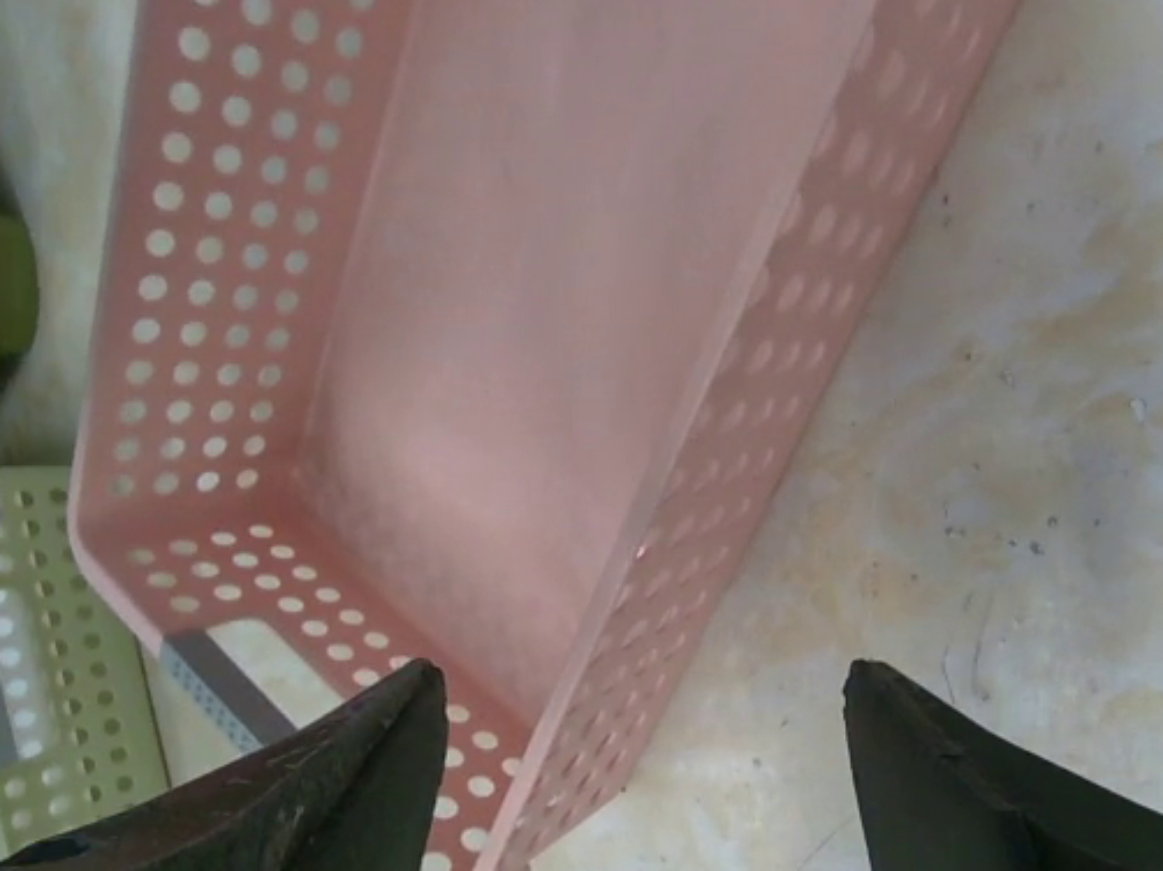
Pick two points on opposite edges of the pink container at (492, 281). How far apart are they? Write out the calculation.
True size: about 21.2 cm
Opposite edges: (120, 158), (775, 485)
Size in the image = sqrt((775 - 120)^2 + (485 - 158)^2) = 732 px
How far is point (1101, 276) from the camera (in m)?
0.205
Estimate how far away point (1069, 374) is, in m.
0.212
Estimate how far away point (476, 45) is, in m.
0.291
